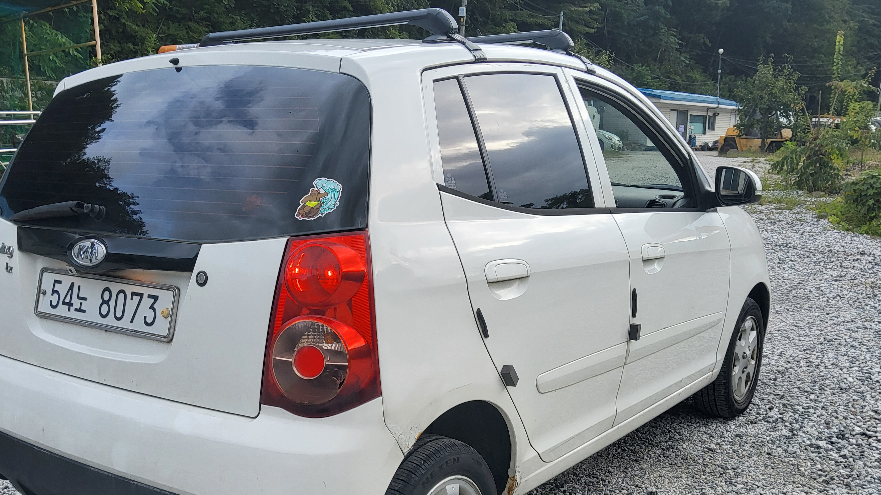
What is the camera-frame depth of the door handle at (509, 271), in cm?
199.8
